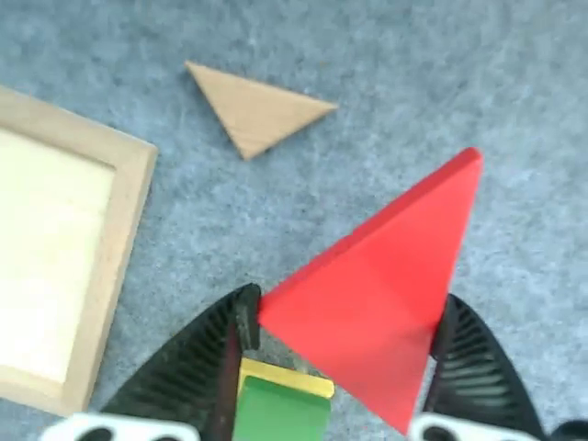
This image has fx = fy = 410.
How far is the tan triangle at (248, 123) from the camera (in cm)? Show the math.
True size ~ 2.3 cm
Opposite edges: (240, 153), (261, 82)
Apparent size = sqrt((261 - 240)**2 + (153 - 82)**2) = 74 px
Depth = focal length * true size / apparent size = 410 * 2.3 / 74 = 12.7 cm
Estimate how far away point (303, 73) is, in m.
0.134
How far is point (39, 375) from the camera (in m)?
0.174
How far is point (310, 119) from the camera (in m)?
0.130
